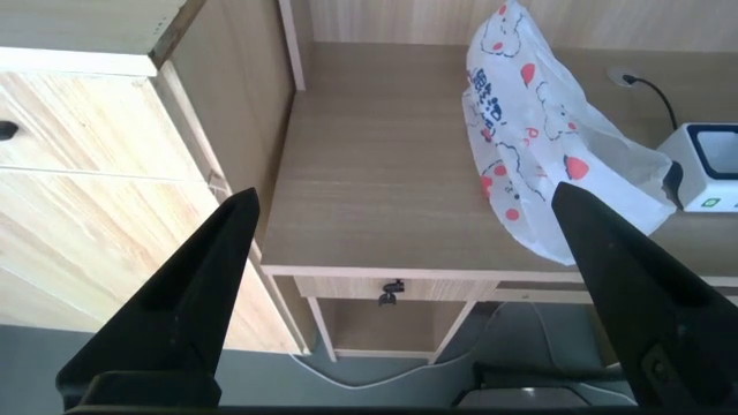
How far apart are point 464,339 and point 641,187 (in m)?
0.763

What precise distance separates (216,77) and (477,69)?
1.159ft

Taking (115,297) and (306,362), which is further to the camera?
(306,362)

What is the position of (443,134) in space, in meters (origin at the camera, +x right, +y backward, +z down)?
(0.124, -0.604, -0.127)

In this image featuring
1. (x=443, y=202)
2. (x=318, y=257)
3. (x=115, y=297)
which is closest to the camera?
(x=318, y=257)

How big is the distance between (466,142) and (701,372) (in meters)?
0.550

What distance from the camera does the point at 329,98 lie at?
0.647 metres

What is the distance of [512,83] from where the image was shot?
48.4cm

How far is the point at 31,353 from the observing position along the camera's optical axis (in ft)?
3.785

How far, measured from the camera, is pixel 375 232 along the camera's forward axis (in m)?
0.502

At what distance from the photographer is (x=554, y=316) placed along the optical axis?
46.13 inches

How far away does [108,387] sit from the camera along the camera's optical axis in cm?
6.4

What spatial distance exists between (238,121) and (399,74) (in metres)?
0.346

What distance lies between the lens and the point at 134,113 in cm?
33.1

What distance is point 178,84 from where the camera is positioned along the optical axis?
323 millimetres

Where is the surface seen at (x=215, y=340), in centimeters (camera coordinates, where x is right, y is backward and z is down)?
(-3.8, -9.7, 3.2)

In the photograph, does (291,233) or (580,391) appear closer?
(291,233)
